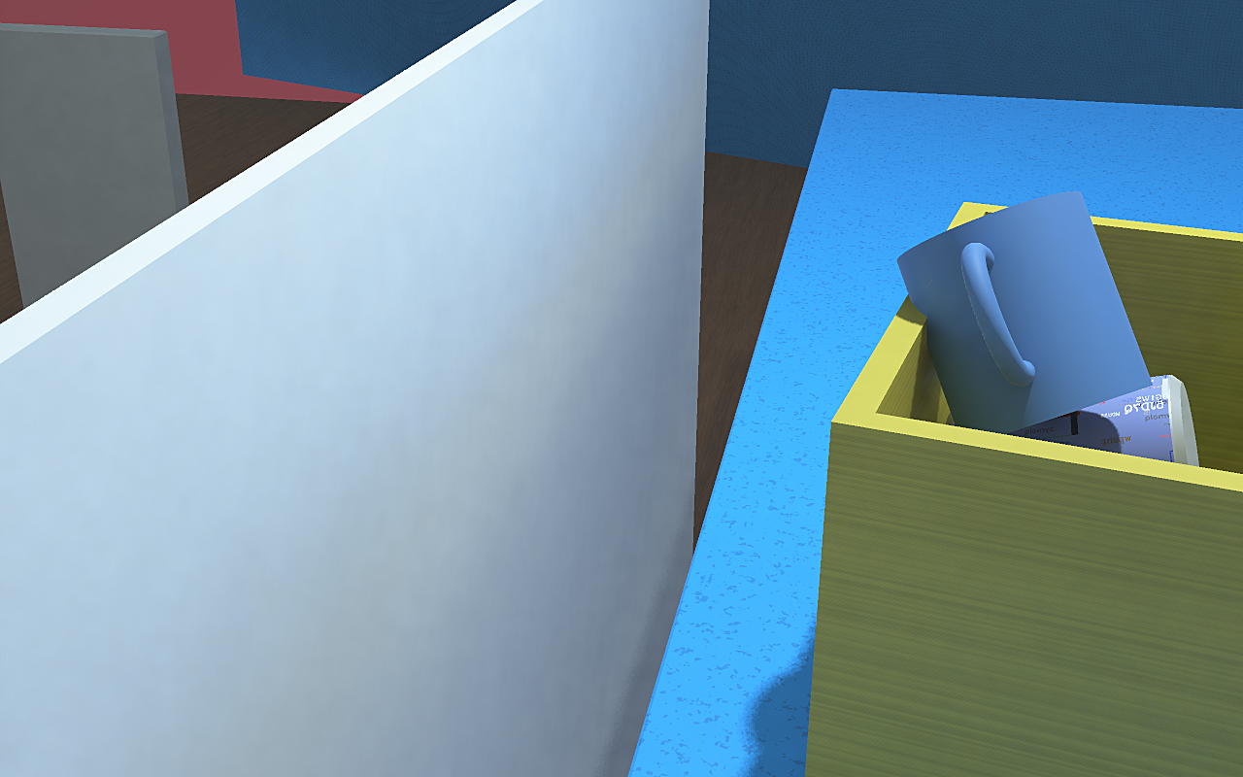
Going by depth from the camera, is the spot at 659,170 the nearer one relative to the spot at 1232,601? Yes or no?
No.
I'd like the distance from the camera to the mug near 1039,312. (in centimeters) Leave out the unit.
59.6
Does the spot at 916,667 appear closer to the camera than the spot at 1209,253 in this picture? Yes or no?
Yes.
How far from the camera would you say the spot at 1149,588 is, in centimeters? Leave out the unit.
51.2
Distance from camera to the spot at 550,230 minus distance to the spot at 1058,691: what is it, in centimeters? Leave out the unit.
65.3
